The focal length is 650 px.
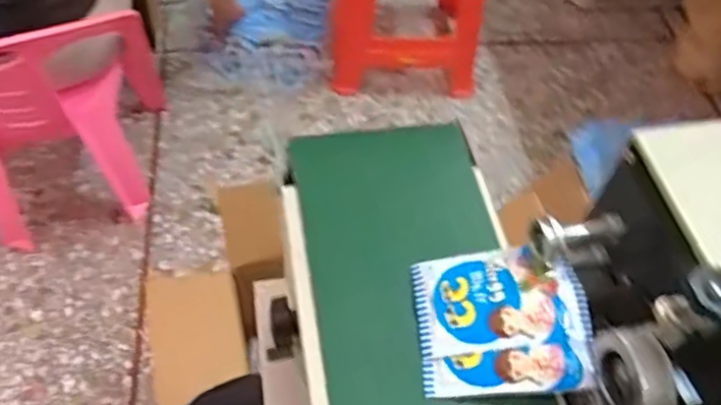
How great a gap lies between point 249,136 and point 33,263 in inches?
23.34

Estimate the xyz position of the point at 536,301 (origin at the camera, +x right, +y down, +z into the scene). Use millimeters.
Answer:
(111, 62, 411)

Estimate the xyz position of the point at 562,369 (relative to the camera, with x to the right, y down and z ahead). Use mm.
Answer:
(121, 100, 389)

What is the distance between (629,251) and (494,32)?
1.602 meters

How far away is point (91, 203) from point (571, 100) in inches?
49.72

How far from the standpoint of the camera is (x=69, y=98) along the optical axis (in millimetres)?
1239

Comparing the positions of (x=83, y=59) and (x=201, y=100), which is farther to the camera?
(x=201, y=100)

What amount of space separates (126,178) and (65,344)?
0.369m

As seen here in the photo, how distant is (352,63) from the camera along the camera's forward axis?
168.8 centimetres

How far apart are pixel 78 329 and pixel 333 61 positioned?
897 millimetres

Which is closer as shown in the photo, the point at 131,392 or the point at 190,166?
the point at 131,392

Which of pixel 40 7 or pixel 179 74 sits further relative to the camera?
pixel 179 74

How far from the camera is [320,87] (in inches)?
68.46

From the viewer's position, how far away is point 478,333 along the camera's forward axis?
406 millimetres

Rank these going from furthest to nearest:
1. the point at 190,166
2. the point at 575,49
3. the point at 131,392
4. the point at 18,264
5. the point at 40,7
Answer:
the point at 575,49 > the point at 190,166 > the point at 18,264 > the point at 131,392 > the point at 40,7

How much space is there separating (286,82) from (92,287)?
0.724m

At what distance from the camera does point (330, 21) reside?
1.670 meters

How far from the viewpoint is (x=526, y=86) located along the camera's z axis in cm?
179.7

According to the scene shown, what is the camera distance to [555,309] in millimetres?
408

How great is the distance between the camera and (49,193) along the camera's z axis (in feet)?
5.019

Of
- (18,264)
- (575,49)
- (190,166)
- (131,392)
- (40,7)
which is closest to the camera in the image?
(40,7)

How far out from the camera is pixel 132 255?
1420 millimetres

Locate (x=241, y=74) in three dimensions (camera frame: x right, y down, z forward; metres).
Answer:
(-0.320, -0.344, 1.744)
